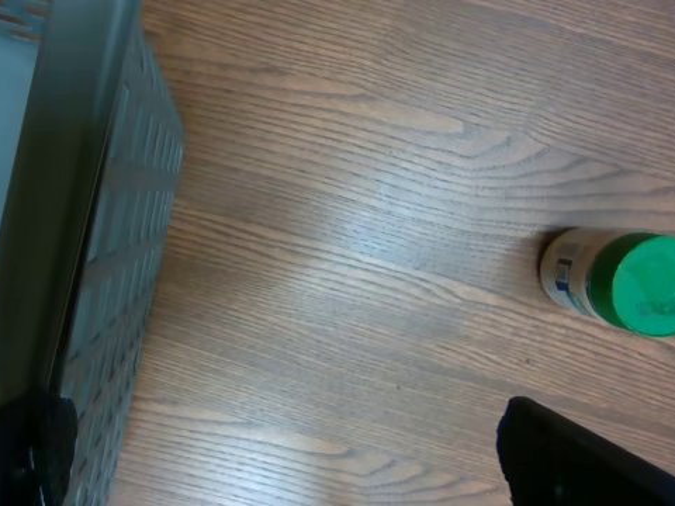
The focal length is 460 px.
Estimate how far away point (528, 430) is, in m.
0.085
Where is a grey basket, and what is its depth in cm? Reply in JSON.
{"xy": [49, 169], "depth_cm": 10.0}
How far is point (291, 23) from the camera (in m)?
0.350
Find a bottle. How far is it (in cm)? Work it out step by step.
Location: (634, 279)
Endpoints: (613, 324), (642, 232)
Size in the image = √((642 − 613)² + (324 − 232)²) = 96 px
True size ≈ 6.2 cm
Distance = focal length × true size / size in the image = 460 × 6.2 / 96 = 29.7 cm
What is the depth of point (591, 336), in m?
0.380
